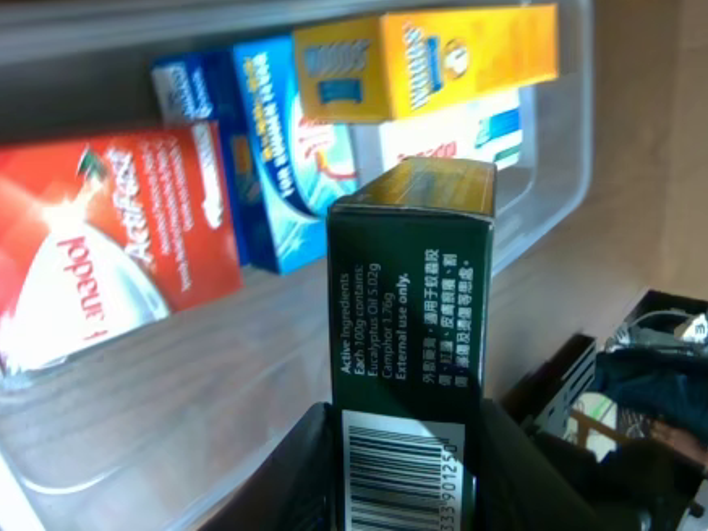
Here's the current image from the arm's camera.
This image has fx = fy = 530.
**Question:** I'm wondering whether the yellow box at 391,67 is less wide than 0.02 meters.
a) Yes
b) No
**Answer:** b

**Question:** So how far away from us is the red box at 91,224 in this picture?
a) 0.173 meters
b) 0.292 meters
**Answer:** a

